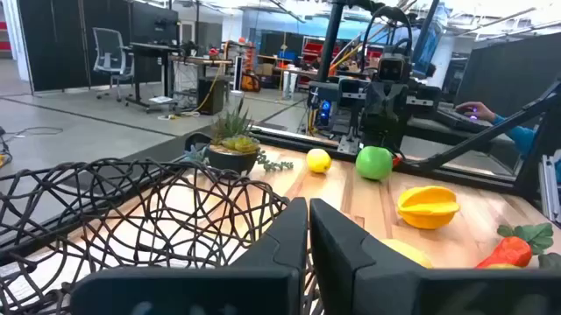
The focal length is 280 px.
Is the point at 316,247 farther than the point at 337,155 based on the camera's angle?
No

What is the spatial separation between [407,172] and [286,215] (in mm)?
620

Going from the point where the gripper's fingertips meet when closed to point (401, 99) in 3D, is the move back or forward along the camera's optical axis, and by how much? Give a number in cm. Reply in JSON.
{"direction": "forward", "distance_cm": 42.7}

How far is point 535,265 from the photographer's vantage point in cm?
38.1

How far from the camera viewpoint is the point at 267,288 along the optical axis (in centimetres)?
3.5

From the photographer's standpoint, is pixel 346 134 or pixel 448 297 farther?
pixel 346 134

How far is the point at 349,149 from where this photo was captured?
663 mm

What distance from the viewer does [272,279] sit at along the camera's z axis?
0.113 ft

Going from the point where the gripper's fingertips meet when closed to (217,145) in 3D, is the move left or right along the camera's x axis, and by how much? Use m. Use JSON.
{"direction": "left", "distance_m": 0.136}

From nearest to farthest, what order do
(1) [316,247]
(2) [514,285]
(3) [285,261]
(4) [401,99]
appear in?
(2) [514,285]
(3) [285,261]
(1) [316,247]
(4) [401,99]

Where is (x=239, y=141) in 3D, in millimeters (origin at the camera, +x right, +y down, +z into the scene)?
(-83, -37, 546)

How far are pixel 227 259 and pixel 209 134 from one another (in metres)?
0.355

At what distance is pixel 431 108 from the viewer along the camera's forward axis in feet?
1.748

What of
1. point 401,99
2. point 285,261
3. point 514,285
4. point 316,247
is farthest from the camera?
point 401,99

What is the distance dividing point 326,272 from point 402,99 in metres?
0.526

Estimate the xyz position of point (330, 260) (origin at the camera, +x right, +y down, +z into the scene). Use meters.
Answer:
(0.012, 0.026, 0.075)

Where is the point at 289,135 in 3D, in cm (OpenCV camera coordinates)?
(1.7, -6.4, 71.8)

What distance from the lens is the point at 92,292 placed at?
0.035 metres

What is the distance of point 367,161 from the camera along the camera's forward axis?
22.01 inches

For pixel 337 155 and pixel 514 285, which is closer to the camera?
pixel 514 285

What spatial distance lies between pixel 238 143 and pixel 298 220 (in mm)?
473

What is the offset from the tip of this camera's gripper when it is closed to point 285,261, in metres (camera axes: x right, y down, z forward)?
(-0.010, 0.002, -0.049)

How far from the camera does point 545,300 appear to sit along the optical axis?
35 millimetres

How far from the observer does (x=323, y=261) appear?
0.271ft

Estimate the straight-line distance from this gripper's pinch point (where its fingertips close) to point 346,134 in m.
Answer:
0.634
